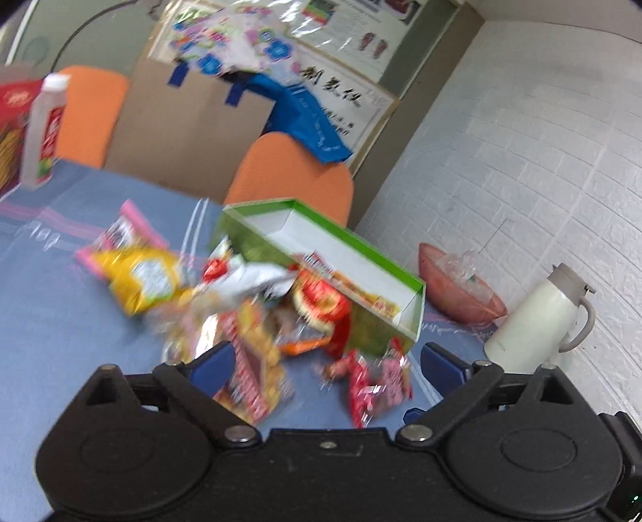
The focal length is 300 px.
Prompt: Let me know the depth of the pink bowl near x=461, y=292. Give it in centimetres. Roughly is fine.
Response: around 52 centimeters

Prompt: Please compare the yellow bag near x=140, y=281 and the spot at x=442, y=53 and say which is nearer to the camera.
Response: the yellow bag near x=140, y=281

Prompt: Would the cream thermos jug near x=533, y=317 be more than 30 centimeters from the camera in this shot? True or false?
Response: true

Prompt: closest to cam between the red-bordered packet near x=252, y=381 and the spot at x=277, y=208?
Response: the red-bordered packet near x=252, y=381

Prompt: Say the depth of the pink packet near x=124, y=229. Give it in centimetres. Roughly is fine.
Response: around 24 centimeters

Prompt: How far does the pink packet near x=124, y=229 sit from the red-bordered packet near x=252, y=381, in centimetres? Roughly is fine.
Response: around 19 centimeters

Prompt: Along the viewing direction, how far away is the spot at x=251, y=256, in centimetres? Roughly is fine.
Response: around 34 centimeters

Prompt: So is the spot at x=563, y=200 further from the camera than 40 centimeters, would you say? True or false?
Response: true

